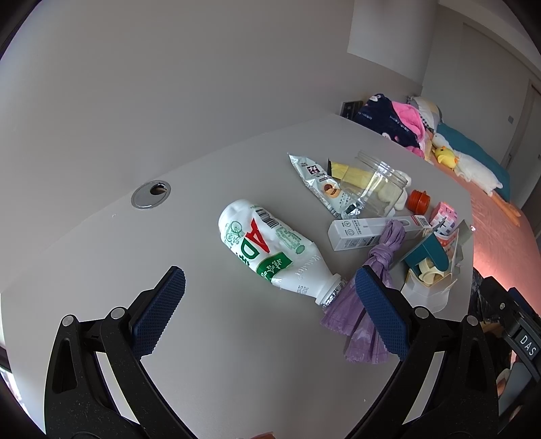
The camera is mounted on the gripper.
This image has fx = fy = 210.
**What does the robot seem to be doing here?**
Probably picking up or sorting cluttered items

**Is the camera closer to point (274, 164) than to the knotted purple bag at (348, 313)? Reply YES or NO.**
NO

**Can you estimate how far the table at (101, 243) is from the knotted purple bag at (348, 313)? Give it in inches.**
11.6in

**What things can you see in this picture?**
A grey table holds a bottle, a purple bag, a long box, a clear cup and other small items, with black gripper fingers in front and cloth items behind.

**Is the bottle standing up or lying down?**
The bottle is lying on its side.

**Please tell me the depth of the table at (101, 243) as seen from the camera. Give it in inches.**
8.1in

